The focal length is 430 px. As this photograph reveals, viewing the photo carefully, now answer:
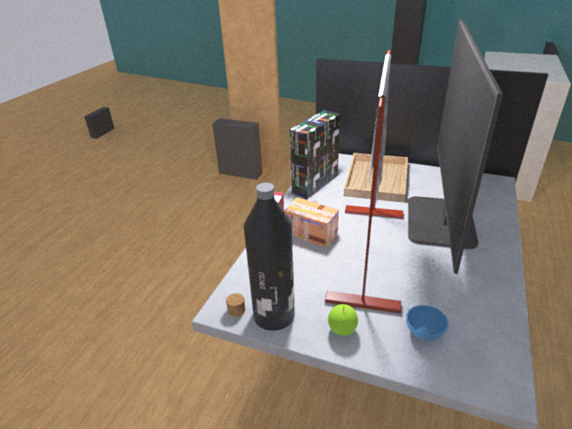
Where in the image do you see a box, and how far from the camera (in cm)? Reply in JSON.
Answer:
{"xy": [314, 153], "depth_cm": 123.1}

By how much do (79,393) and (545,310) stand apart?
6.925 feet

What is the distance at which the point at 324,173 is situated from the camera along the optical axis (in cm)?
131.3

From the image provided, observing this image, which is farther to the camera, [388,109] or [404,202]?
[388,109]

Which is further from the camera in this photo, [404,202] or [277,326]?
[404,202]

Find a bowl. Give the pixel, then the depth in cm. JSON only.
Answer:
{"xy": [427, 322], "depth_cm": 87.5}

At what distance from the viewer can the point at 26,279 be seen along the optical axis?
2.362m

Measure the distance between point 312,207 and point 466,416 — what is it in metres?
1.120

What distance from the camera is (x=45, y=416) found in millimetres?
1690

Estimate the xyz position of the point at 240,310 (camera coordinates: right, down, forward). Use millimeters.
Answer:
(-95, 201, 904)

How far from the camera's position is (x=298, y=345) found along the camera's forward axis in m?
0.843

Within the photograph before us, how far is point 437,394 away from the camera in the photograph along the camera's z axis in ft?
2.457

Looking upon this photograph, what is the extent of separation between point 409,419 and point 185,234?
1620 mm

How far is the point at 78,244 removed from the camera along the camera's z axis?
8.540ft

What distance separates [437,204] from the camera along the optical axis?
1.218 meters

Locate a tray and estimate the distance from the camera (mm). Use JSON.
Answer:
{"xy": [390, 178], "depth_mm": 1364}

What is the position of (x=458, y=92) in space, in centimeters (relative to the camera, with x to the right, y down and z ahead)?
(41.8, -29.5, 104.7)

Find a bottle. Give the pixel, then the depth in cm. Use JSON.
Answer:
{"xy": [270, 261], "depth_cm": 77.3}

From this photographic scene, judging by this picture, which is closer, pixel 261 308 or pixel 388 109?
pixel 261 308

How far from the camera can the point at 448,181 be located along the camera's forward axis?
3.485 ft

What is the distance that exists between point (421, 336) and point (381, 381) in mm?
115
